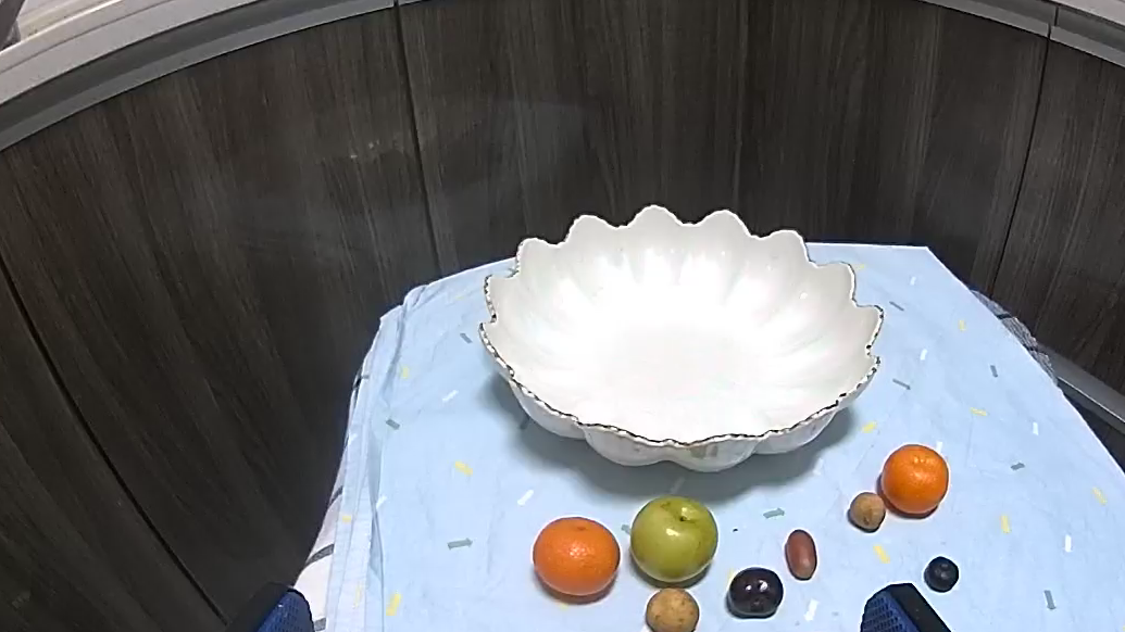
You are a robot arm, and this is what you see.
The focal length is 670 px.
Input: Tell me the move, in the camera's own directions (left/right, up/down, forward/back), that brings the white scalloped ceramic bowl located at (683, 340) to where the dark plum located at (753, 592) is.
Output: 0.5 inches to the right / 5.8 inches down / 7.6 inches back
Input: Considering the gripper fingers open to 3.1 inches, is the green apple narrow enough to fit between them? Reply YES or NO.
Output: YES
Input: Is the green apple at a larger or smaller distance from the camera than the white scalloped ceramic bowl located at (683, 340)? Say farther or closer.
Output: closer
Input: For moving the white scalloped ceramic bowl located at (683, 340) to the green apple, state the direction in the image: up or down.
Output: down
